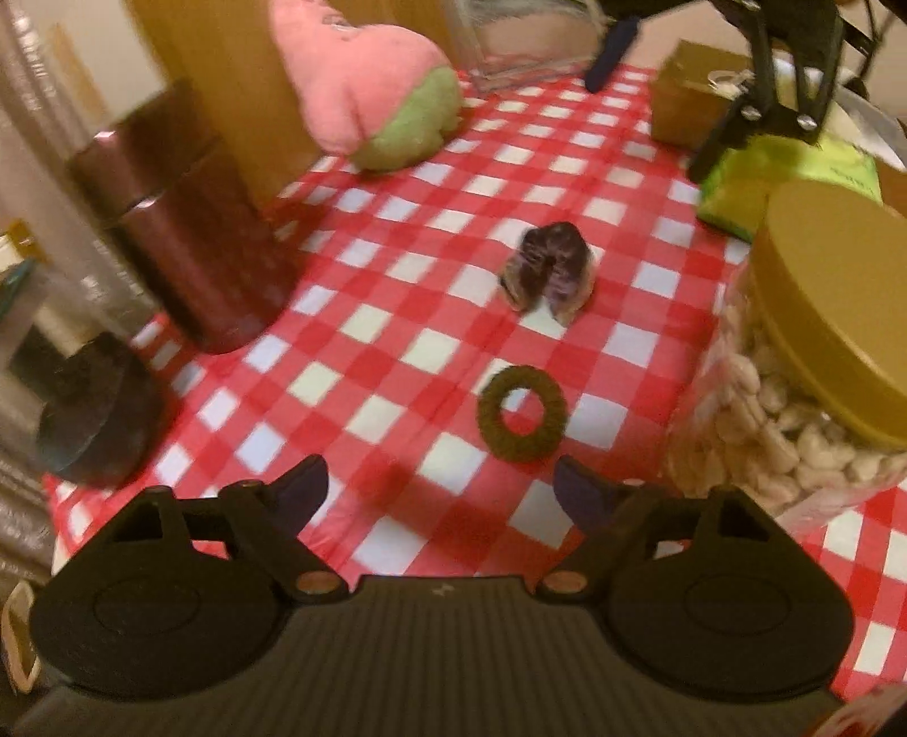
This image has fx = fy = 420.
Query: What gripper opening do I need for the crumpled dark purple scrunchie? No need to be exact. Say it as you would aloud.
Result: five centimetres
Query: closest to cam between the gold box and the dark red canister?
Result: the dark red canister
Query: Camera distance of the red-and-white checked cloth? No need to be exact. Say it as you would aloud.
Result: twenty-eight centimetres
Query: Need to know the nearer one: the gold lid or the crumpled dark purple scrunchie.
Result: the gold lid
